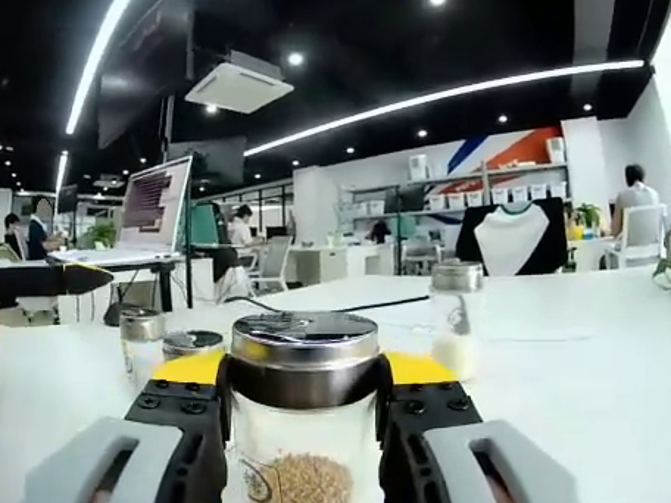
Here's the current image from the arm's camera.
closest to lens, the point at (353,325) or the point at (415,336): the point at (353,325)
closest to lens, the point at (370,41) or the point at (311,144): the point at (370,41)
closest to lens, the point at (409,83) or the point at (389,340): the point at (389,340)
the point at (224,290) observed depth: 7.1 feet
d(the point at (389,340), the point at (409,83)): 13.6 feet
d(the point at (311,144), the point at (224,290)): 12.9 feet
